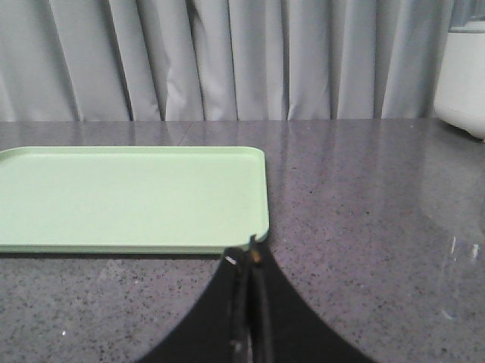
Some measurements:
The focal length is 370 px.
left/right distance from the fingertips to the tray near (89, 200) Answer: left by 16.6 cm
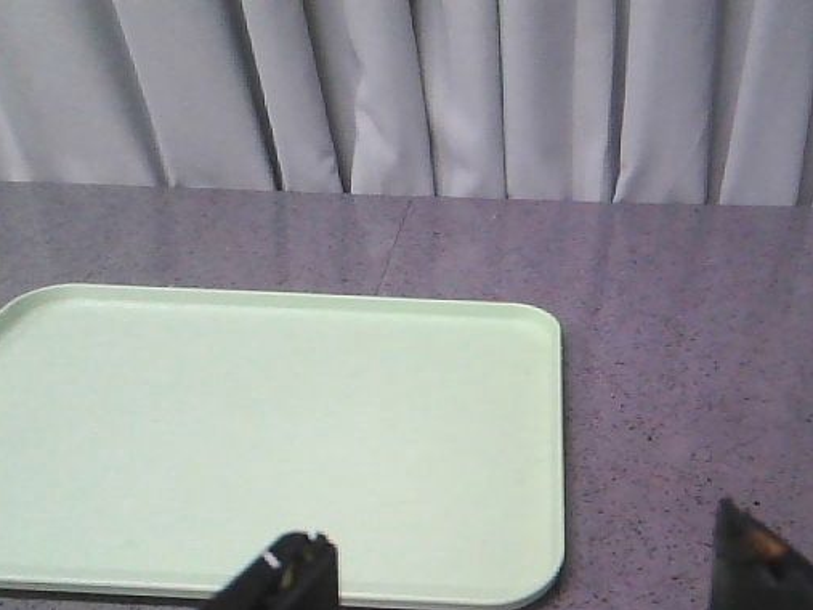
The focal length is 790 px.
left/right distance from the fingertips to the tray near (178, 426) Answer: left by 18.7 cm
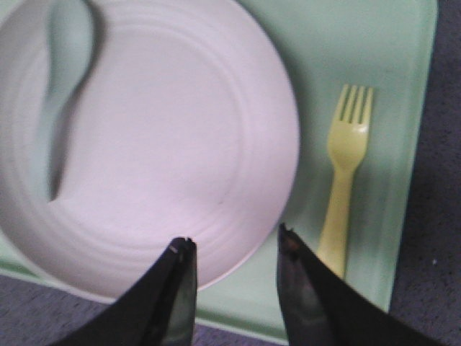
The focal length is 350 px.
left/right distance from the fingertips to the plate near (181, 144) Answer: left by 3.8 cm
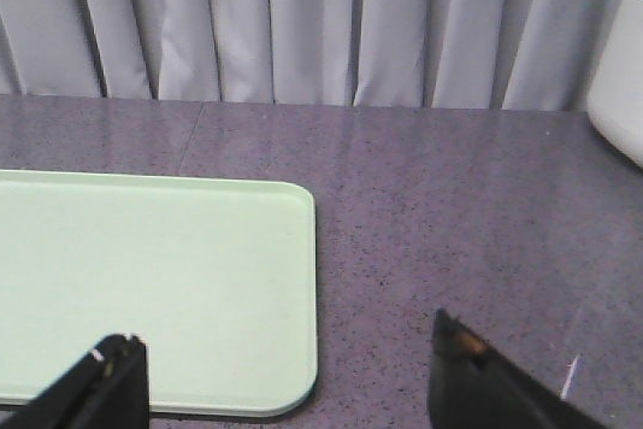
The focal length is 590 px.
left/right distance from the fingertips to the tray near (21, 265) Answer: left by 19.8 cm
